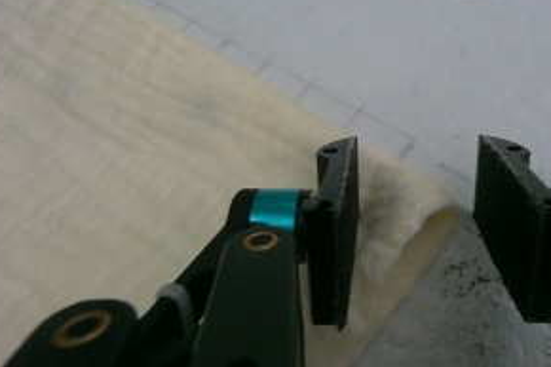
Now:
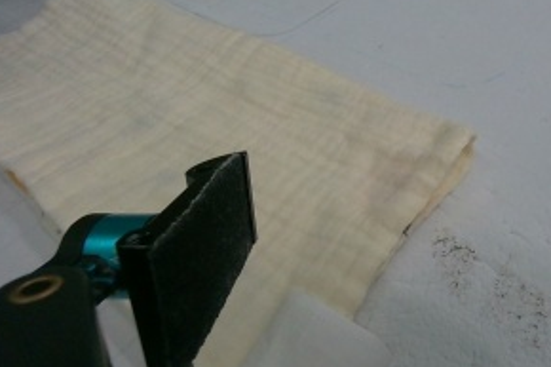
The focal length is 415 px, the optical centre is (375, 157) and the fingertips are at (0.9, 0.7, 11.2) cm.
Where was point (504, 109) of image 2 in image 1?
[550, 28]
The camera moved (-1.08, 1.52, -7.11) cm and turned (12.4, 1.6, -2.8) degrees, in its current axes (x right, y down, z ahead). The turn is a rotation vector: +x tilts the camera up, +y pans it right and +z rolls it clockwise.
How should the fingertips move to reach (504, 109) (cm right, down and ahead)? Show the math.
Match in image 1: (550, 28)
Lens distortion: small
With the camera's turn undone = (550, 28) rotated by (-12.4, -1.6, 2.8) degrees = (534, 130)
Shift in x = 534 - 504 = 30 px
Pixels from centre = 534 - 375 = 159 px
Depth = (focal length * move right - pixels from centre * move ahead) / shift = (415 * (-1.08) - 159 * (-7.11)) / 30 = (-448.2 - (-1130.49)) / 30 = 682.29 / 30 = 22.7 cm
Right of the camera = (x - centre x) * depth / focal length = (504 - 375) * 22.7 / 415 = 7.1 cm
Down from the camera = (y - centre y) * depth / focal length = (109 - 157) * 22.7 / 415 = -2.6 cm
Offset = (right, down, depth) - fingertips = (7.1, -2.6, 22.7) - (0.9, 0.7, 11.2) = (6.2, -3.3, 11.5) cm
Between the fingers? no
